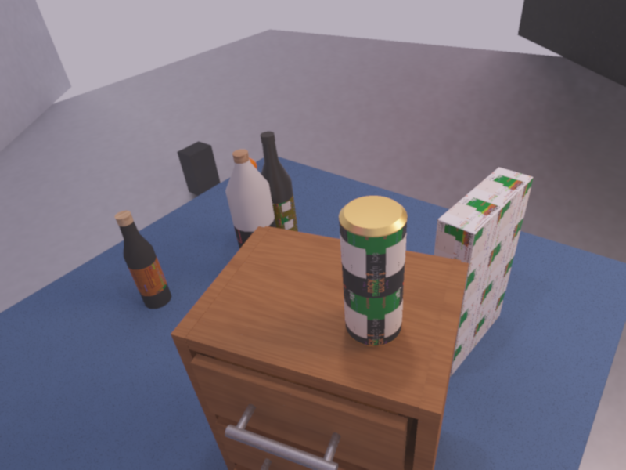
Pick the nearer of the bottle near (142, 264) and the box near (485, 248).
box

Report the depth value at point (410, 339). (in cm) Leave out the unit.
40.4

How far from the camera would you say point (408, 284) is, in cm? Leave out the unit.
46.2

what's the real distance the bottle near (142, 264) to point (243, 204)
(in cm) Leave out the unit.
24.3

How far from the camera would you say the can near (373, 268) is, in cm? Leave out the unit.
34.0

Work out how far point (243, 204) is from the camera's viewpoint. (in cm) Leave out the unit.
85.7

